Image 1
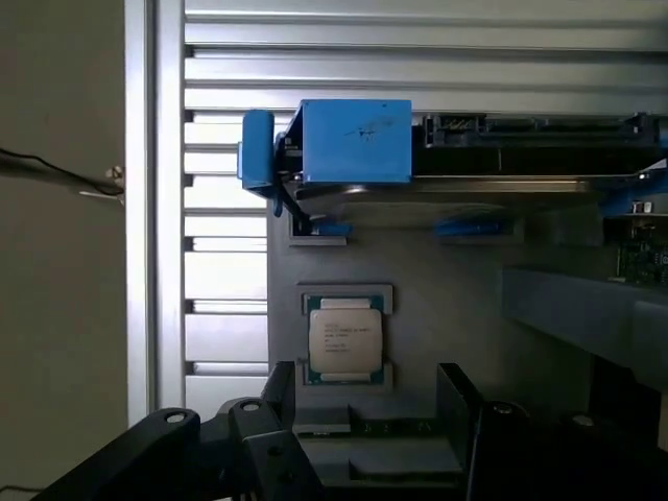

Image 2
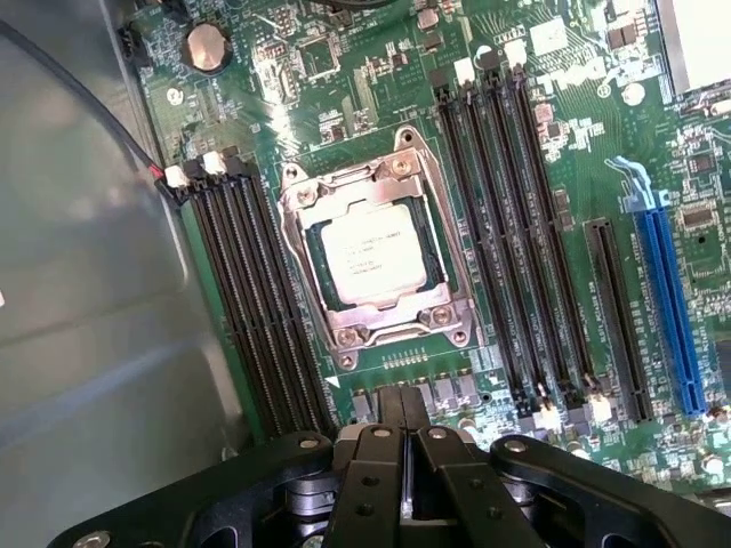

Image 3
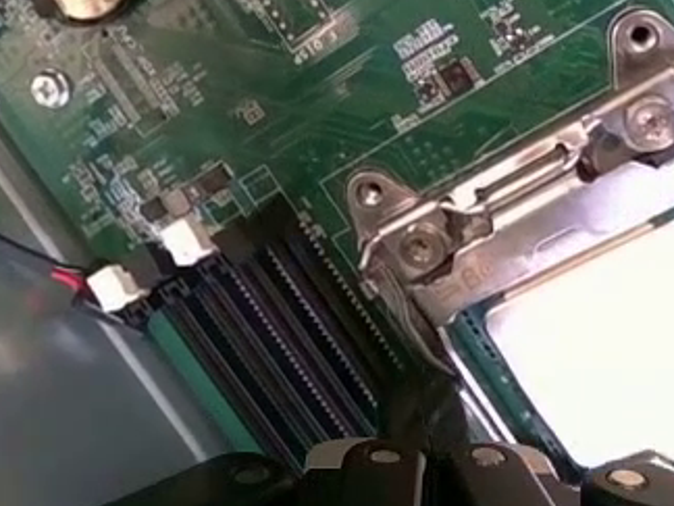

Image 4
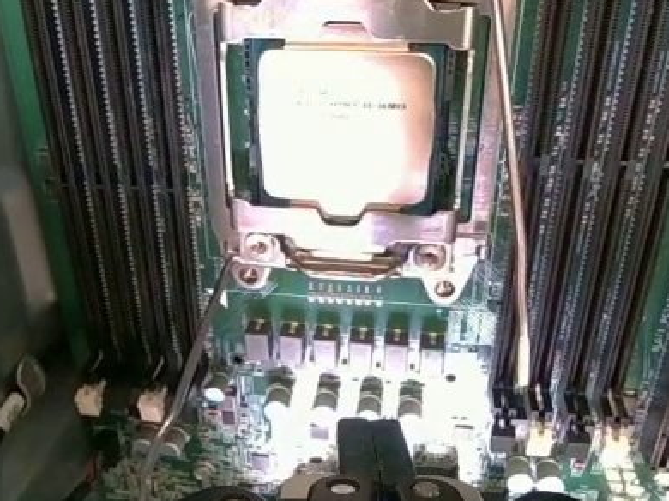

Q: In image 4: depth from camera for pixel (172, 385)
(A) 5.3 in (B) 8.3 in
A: B
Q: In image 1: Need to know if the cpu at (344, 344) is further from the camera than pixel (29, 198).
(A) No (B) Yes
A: A
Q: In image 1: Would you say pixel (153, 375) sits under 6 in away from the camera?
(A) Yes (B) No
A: B
